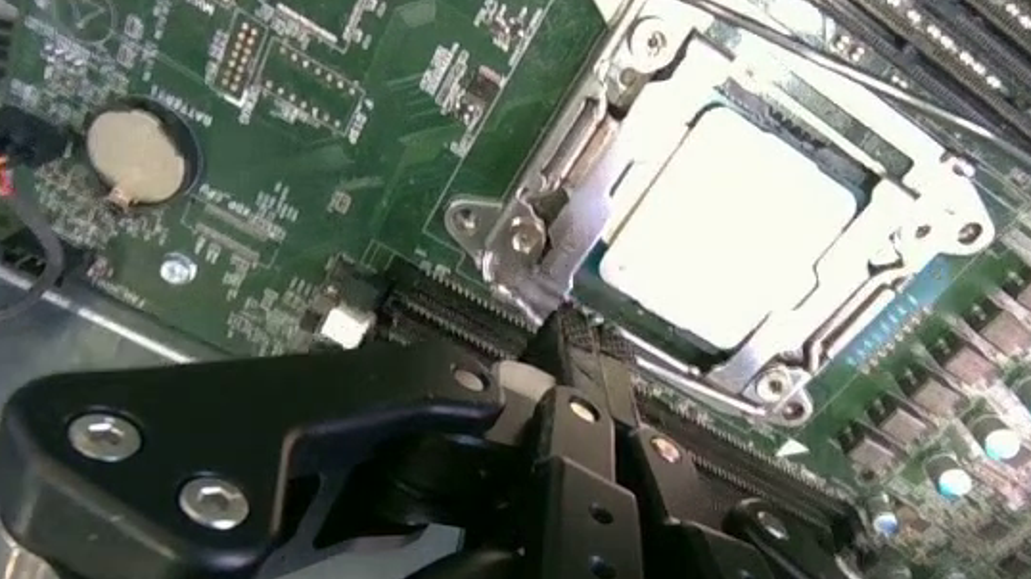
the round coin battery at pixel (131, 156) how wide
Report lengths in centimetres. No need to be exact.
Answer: Approximately 2 centimetres.
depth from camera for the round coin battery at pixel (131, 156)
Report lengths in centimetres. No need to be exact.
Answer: Maybe 16 centimetres.
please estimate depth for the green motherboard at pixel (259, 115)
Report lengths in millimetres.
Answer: Roughly 157 millimetres.
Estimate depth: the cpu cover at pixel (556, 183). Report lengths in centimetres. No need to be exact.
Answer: Approximately 16 centimetres.
